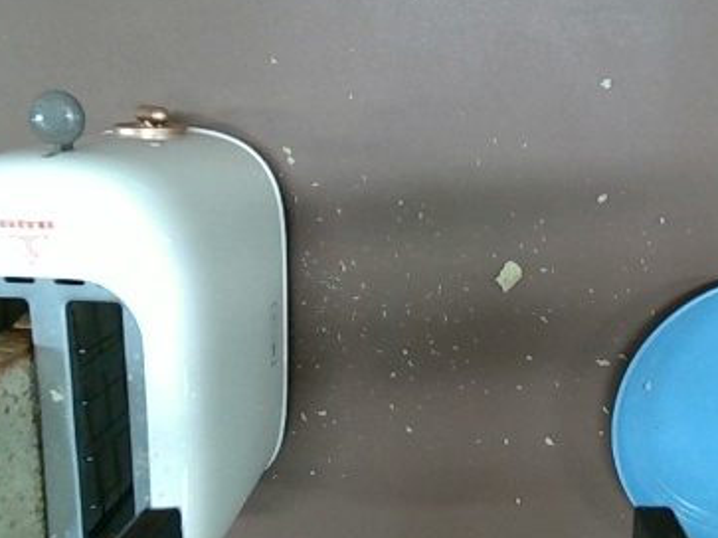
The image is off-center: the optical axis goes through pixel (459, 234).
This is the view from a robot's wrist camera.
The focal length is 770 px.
Q1. What are the components, in m, of the vector that starts at the fingertips and ends at the grey knob? Use camera axes x right, y down, z forward.
A1. (-0.165, -0.113, 0.165)

Q2. From the gripper's fingertips, what is the position of the toaster, in m? Axes: x right, y down, z forward.
A2. (-0.127, -0.061, 0.157)

